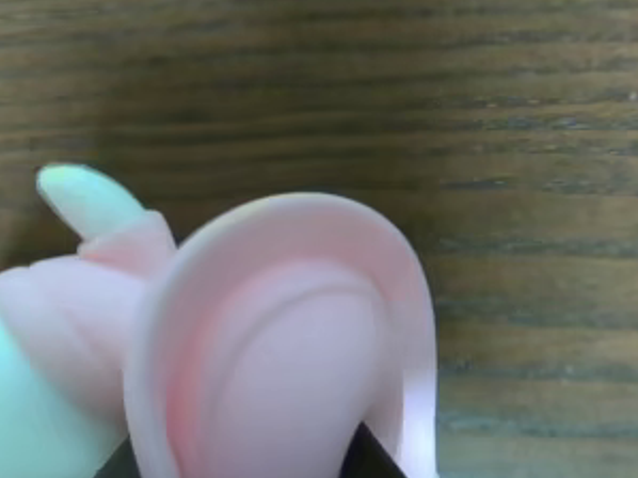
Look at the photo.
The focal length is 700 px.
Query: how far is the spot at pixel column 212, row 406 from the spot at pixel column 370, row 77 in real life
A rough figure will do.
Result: 7 cm
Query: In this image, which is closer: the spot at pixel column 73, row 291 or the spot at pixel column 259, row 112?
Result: The spot at pixel column 73, row 291
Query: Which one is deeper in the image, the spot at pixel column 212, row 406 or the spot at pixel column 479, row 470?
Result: The spot at pixel column 479, row 470
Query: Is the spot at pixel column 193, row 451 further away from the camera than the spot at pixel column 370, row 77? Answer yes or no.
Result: No
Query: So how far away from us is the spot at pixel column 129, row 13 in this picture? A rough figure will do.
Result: 13 cm
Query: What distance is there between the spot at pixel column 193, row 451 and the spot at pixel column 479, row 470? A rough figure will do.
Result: 7 cm
